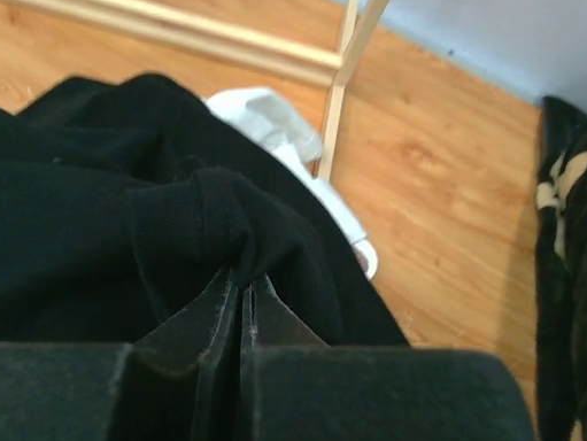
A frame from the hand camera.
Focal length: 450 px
Q: Tell me how far into the scene the spot at pixel (159, 93) sits, measured from the camera.
A: ~29.3 cm.
Q: Compare the depth of the spot at pixel (399, 238) and the spot at pixel (114, 95). Which is farther?
A: The spot at pixel (399, 238).
Q: I'd like the distance from the camera to the spot at pixel (56, 62).
A: ~43.6 cm.
Q: Tell me the distance from the camera to the spot at pixel (164, 203).
A: ~11.6 cm.
Q: What's the range from the camera to the spot at pixel (105, 49)?
A: ~45.4 cm.
Q: What is the Euclidean distance between the spot at pixel (195, 4) and the spot at pixel (164, 203)?
A: ~46.9 cm.
